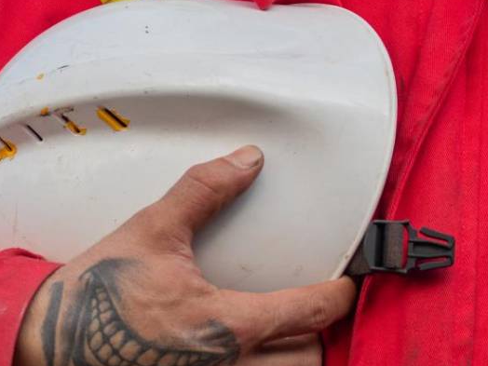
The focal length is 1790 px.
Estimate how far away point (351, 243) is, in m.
0.966
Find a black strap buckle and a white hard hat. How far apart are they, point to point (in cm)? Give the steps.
Black strap buckle: at (401, 250), depth ≈ 94.7 cm
White hard hat: at (176, 120), depth ≈ 98.5 cm
Gap in the image plane ≈ 13.8 cm
Depth gap = 98.5 − 94.7 = 3.8 cm
Straight-line distance = √(gap in the image plane² + depth gap²) = √(13.8² + 3.8²) = 14.3 cm
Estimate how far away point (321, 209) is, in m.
0.966
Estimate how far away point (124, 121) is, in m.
0.992
